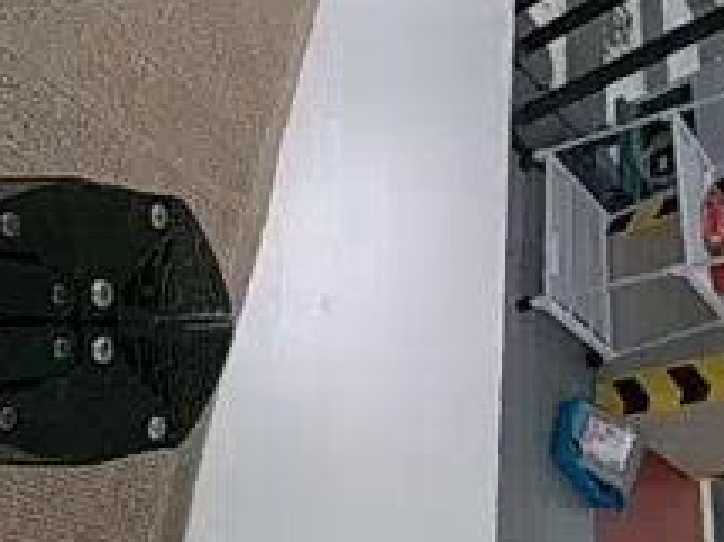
The estimated depth of the surface at [378, 442] from the camera is 32.5 cm.
In the comparison between the surface at [223, 31] and the surface at [607, 264], the closer to the camera is the surface at [223, 31].
The vector from the surface at [432, 506] to the surface at [607, 264] has a length of 214.6 cm.
From where the picture was taken, the surface at [237, 156] is about 30.9 cm away.
